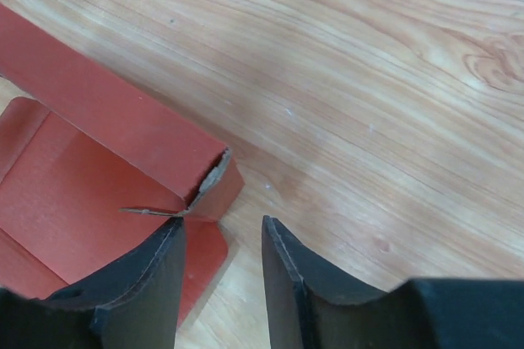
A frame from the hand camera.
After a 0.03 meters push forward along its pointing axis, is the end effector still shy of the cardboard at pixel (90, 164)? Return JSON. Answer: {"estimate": true}
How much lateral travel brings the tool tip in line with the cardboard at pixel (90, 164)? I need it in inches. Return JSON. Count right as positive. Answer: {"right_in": -2.8}
